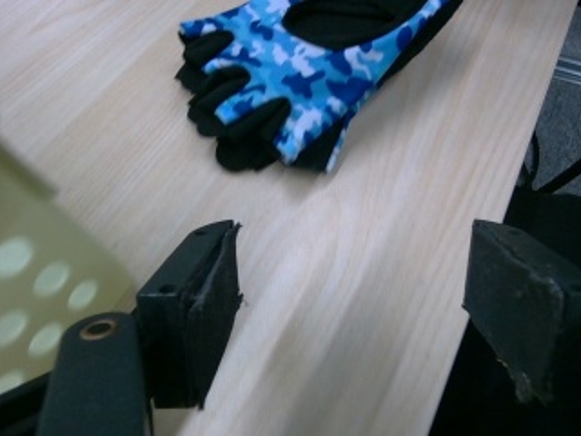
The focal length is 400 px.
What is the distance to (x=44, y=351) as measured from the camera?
0.393 ft

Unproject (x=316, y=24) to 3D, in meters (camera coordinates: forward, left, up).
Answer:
(0.175, -0.012, 0.086)

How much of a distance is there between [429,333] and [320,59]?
0.113m

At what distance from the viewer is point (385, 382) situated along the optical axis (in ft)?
0.403

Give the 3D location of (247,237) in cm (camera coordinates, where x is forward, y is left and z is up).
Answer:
(15.3, 1.6, -0.7)

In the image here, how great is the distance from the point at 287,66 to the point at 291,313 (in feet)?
0.329

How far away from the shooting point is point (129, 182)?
0.171m

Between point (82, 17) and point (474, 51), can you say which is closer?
point (474, 51)

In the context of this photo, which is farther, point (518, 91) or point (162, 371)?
point (518, 91)

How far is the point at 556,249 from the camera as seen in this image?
23.0 centimetres

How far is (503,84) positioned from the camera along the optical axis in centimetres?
17.7

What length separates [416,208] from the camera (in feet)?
0.497

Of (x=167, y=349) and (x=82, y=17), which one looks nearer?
(x=167, y=349)

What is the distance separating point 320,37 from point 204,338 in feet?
0.450

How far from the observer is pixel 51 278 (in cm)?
11.0

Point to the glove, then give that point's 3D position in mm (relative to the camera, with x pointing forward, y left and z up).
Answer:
(300, 73), at (162, -4, 59)

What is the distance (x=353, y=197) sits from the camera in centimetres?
15.7

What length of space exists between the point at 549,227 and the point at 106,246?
0.251 meters
